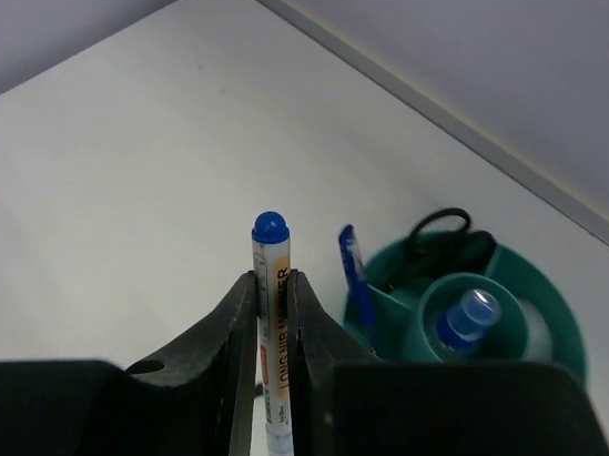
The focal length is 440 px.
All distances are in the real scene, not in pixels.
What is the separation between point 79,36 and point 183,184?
0.913 feet

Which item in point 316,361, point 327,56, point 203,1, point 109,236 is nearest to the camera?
point 316,361

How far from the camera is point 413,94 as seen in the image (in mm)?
497

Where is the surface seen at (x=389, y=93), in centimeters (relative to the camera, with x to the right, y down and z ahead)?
(9.4, -14.8, 48.6)

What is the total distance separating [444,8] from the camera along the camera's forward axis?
0.413 meters

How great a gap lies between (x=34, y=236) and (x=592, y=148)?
0.509 m

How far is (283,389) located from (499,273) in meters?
0.199

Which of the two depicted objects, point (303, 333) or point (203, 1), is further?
point (203, 1)

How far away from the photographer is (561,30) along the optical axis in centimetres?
34.8

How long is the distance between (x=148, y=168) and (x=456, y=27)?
1.077 feet

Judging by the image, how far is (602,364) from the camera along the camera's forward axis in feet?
1.133

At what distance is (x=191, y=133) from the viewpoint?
455mm

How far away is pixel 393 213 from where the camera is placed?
41.0cm

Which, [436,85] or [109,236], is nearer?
[109,236]

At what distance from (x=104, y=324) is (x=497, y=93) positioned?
16.45 inches

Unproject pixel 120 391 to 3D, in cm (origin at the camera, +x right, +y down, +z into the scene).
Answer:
(-1.6, 1.4, 3.7)

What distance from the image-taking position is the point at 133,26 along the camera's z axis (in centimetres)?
54.0

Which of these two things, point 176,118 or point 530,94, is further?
point 176,118

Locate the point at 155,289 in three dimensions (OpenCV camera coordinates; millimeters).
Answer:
(-128, 52, 372)

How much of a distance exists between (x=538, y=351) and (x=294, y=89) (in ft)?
1.162

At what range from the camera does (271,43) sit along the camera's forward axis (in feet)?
1.716

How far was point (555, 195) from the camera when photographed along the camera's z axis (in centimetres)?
43.0

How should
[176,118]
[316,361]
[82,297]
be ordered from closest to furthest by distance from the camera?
[316,361] < [82,297] < [176,118]
